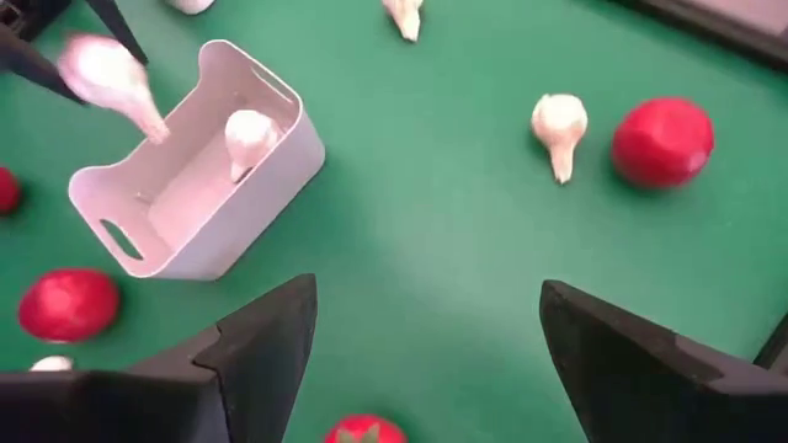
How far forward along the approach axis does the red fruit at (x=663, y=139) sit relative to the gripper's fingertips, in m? Close to 0.194 m.
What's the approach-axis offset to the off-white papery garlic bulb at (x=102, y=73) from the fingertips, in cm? Something like 14.5 cm.
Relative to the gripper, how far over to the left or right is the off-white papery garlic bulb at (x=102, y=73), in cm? My estimate is 17.7 cm left.
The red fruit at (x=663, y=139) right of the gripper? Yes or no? yes
